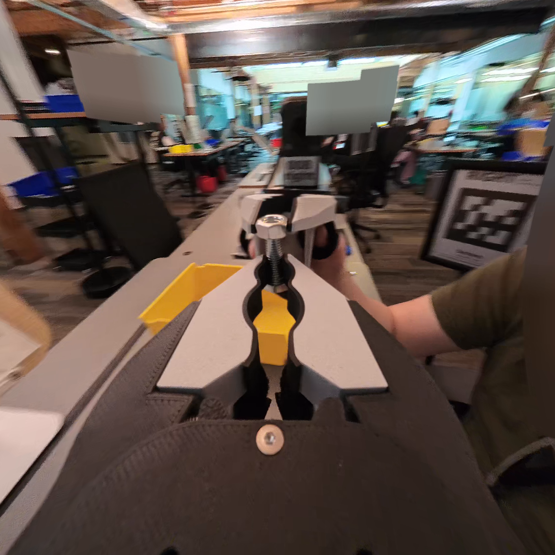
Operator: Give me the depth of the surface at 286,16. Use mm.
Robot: 4227
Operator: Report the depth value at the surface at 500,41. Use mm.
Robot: 4683
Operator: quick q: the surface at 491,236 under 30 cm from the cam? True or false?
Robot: False
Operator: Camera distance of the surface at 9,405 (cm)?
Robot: 40.8
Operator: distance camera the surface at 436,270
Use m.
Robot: 2.019
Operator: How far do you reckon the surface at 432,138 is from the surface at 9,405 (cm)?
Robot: 585.3
